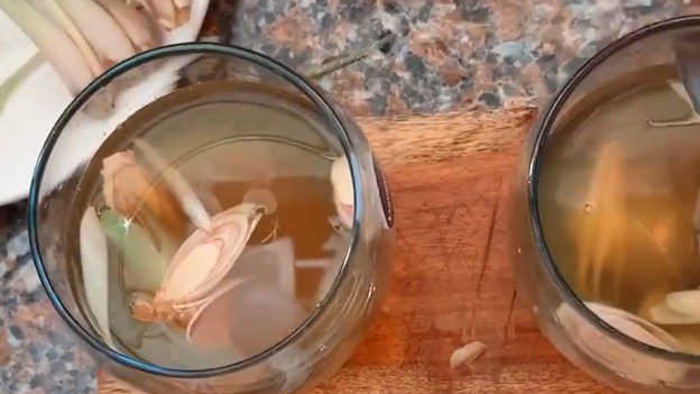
What does the glass rim at [128, 67] measure across (centimeters)?

7.9

How much is the distance from the glass rim at [128, 67] to the glass tumbler at [270, 262] (centimeters)?

5.7

Is the glass tumbler at [270, 262] small enough across to fit a 7 cm opening?

No.

Estimate the actual length of the green lemongrass leaf at [95, 271]. (Unit: centimeters)

3.4

